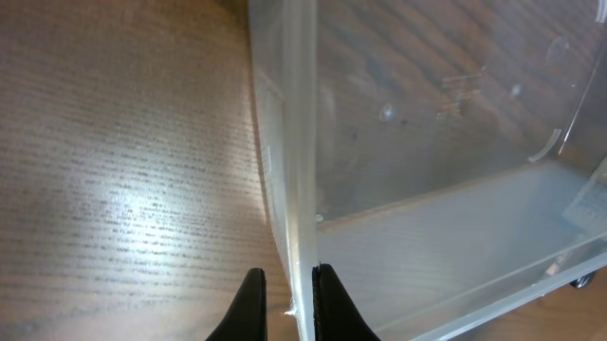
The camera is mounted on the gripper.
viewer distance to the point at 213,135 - 17.0 cm
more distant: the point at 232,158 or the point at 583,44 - the point at 583,44
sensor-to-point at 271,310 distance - 25.3 cm
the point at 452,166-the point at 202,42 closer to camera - the point at 202,42
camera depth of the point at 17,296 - 16.9 cm
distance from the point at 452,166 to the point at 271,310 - 19.2 cm
